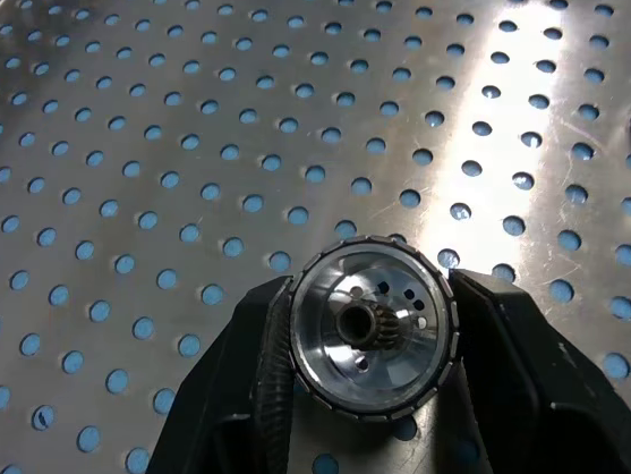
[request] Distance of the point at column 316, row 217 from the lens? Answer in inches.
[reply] 5.4 inches
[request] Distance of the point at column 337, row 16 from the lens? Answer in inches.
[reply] 6.7 inches
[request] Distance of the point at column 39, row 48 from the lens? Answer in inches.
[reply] 7.3 inches
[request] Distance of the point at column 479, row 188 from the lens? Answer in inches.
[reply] 5.2 inches
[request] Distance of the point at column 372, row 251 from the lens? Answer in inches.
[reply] 4.2 inches
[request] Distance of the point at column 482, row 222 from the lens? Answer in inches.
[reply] 5.0 inches
